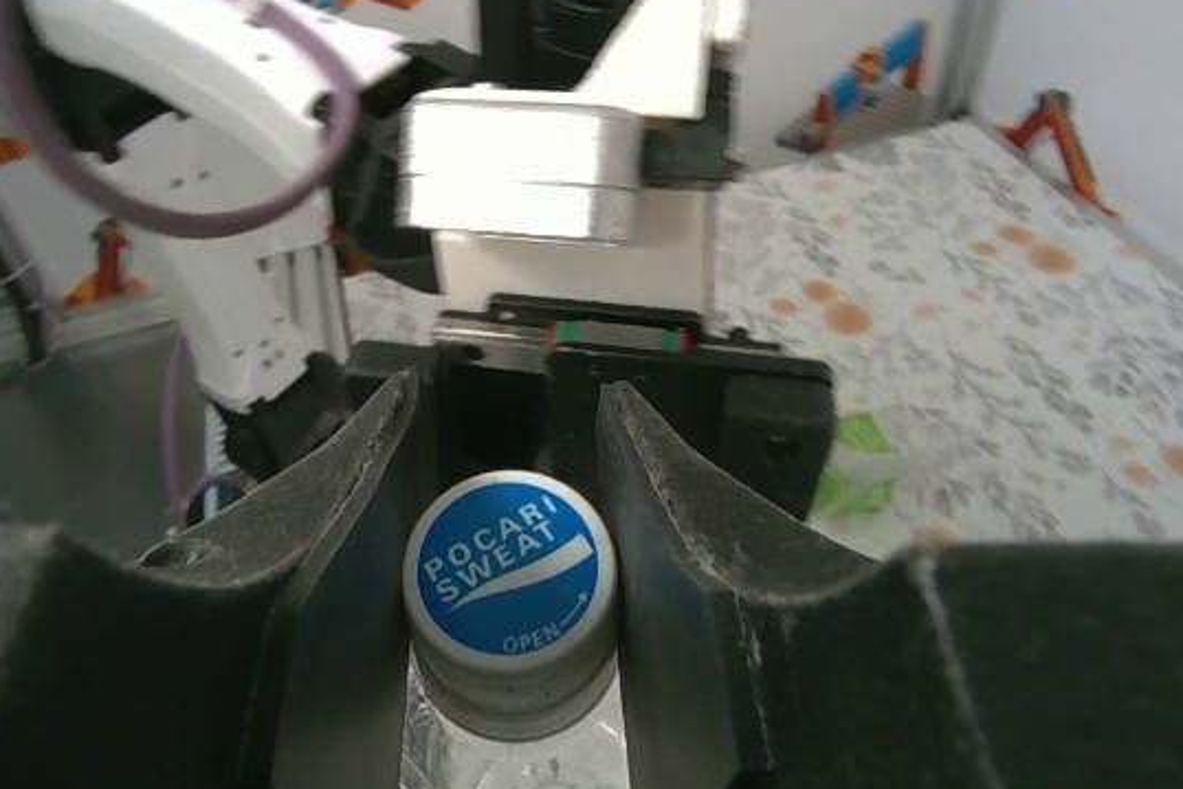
Input: How wide is the white cap at (509, 561) where the fingers would close on it? [metres] No need to be exact. Answer in a sentence.
Output: It's about 0.03 m across.
